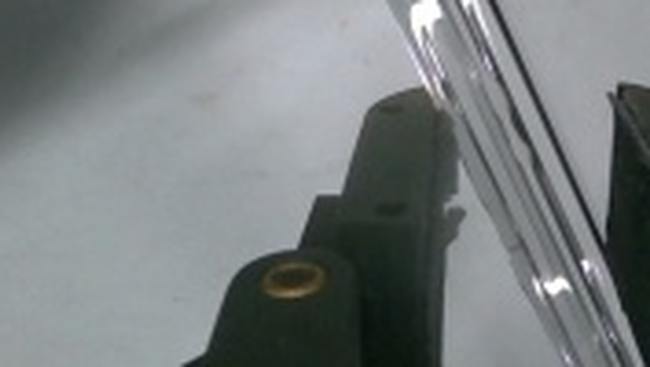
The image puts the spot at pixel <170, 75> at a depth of 14.8 cm.
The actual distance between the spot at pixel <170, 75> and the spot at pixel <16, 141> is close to 2.7 cm.
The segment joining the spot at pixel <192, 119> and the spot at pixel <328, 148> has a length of 2.5 cm.
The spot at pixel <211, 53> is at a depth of 15.1 cm.
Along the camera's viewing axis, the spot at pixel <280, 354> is 6.5 cm out.
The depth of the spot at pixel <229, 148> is 14.6 cm.
